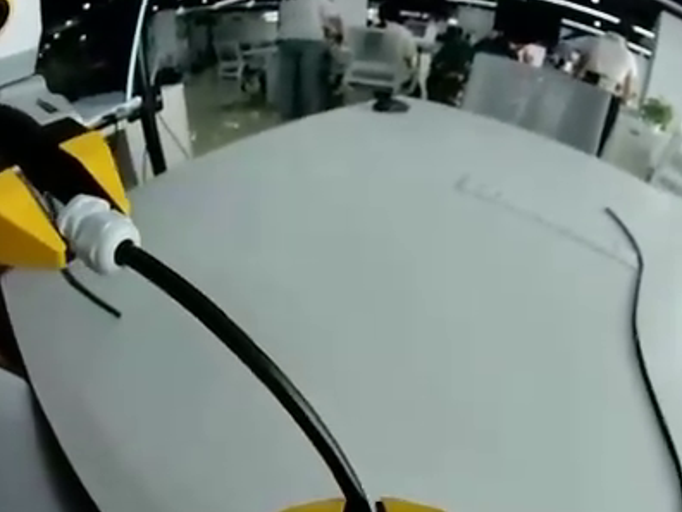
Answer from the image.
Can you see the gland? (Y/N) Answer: Y.
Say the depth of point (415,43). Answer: Roughly 2741 millimeters.
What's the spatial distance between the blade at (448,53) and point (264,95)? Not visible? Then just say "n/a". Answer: n/a
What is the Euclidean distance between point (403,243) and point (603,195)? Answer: Roughly 508 millimeters.
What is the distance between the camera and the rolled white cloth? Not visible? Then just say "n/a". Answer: n/a
